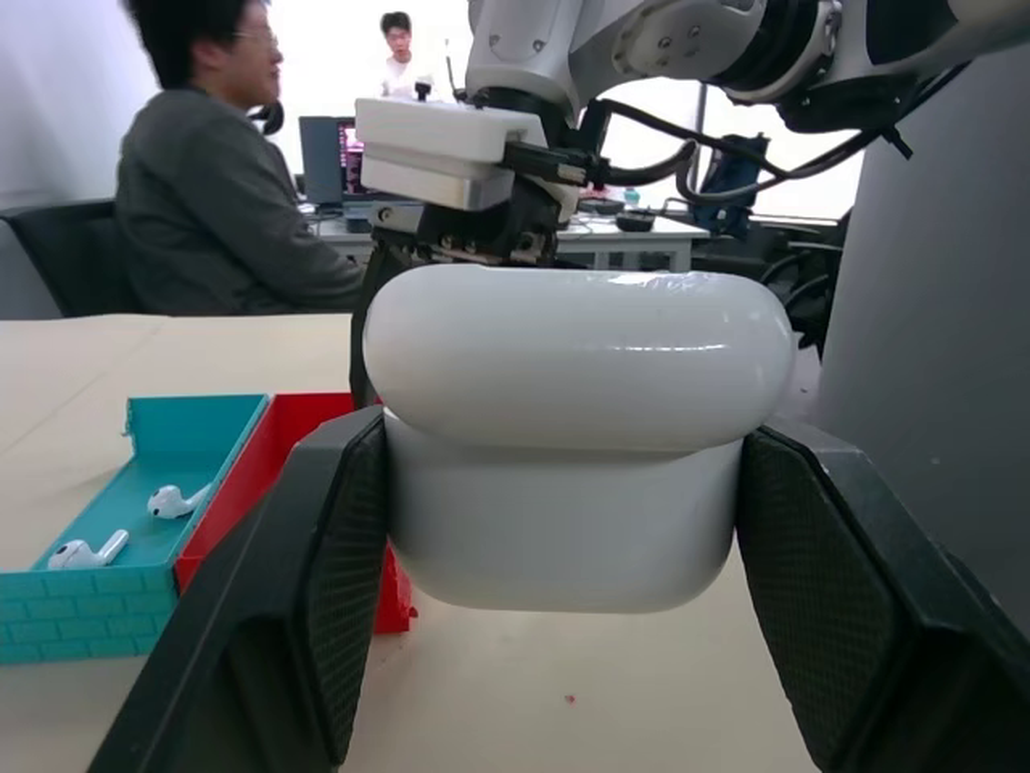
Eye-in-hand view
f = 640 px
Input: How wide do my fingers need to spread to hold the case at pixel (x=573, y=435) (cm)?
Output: about 4.9 cm
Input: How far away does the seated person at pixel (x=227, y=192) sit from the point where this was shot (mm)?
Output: about 943 mm
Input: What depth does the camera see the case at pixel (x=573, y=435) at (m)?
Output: about 0.077 m
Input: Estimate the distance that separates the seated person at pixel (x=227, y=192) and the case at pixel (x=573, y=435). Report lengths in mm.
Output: about 1011 mm
